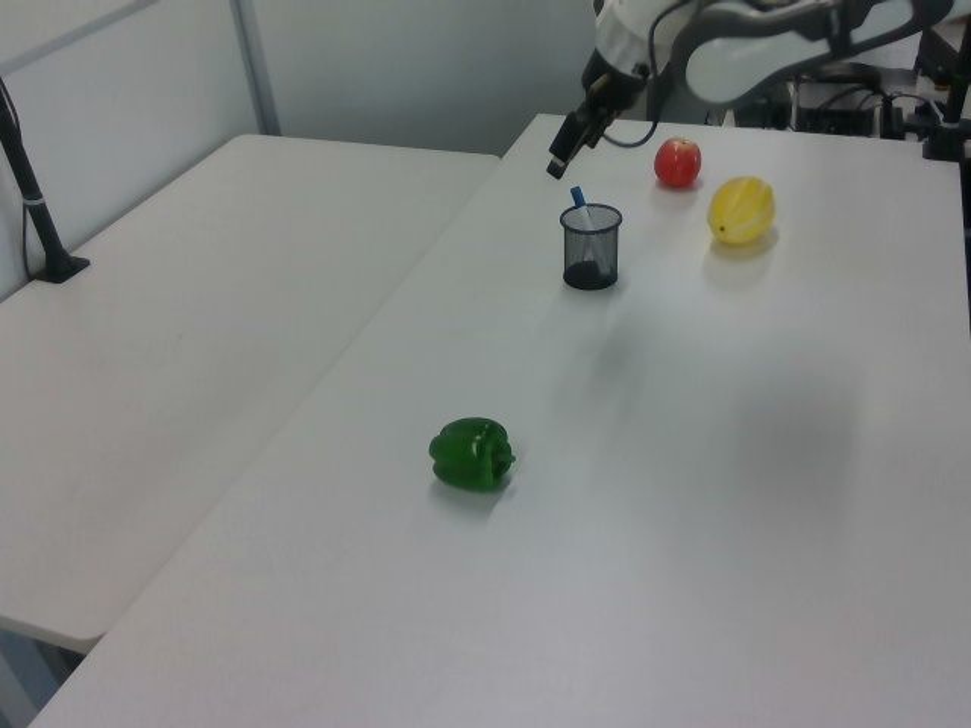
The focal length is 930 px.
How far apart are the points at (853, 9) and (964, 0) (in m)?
0.096
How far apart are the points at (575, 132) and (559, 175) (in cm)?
8.4
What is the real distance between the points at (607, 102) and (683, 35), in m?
0.169
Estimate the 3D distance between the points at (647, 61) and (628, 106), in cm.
7.4
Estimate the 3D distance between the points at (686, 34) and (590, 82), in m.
0.177
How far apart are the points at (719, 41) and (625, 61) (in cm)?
15.5
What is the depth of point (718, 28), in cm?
89.1
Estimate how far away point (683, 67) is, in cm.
92.6
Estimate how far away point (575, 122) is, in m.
1.077
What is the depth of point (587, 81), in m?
1.079
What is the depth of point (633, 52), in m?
1.015
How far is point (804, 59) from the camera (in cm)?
88.4
